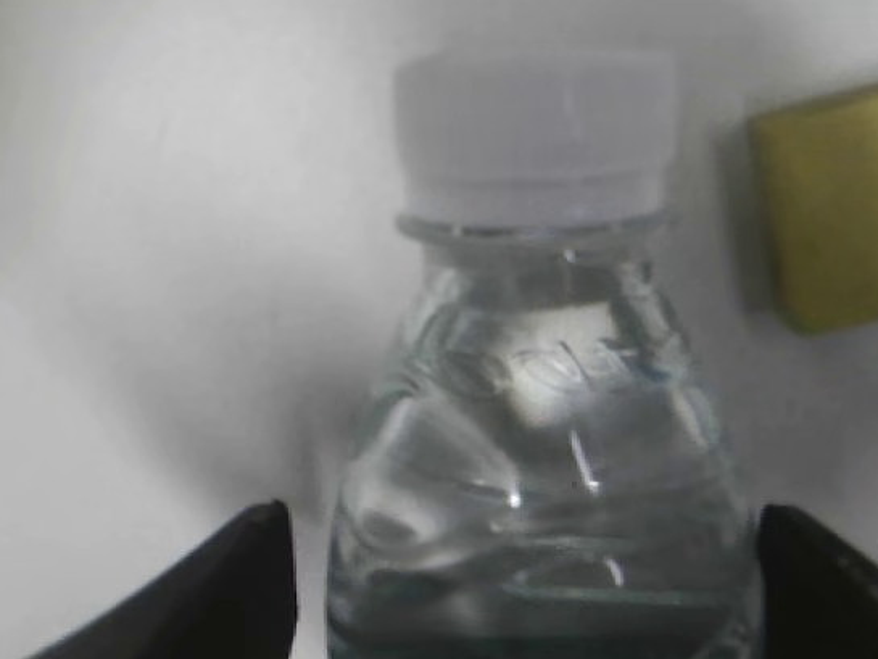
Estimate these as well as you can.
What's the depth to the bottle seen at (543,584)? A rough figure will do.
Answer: 10 cm
